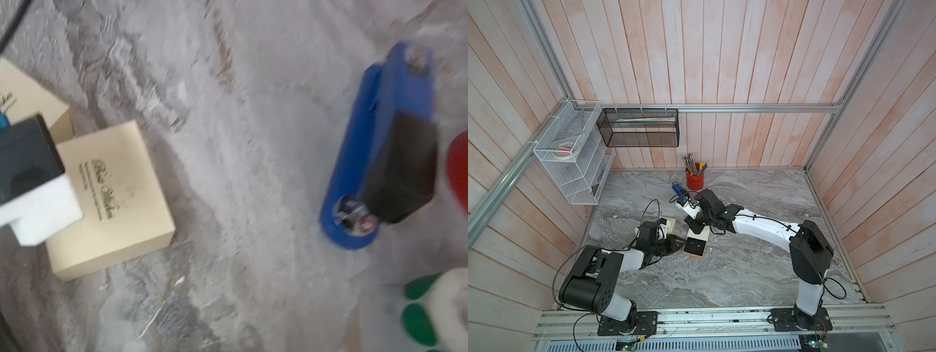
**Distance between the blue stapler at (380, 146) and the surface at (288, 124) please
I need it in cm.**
Around 7.6cm.

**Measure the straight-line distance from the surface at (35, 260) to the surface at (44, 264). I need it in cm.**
Around 0.7cm.

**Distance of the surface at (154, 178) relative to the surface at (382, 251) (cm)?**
Around 17.2cm.

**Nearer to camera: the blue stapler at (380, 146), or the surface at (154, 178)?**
The surface at (154, 178).

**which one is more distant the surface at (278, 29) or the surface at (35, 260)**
The surface at (278, 29).

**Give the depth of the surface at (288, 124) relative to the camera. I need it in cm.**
Around 30.7cm.

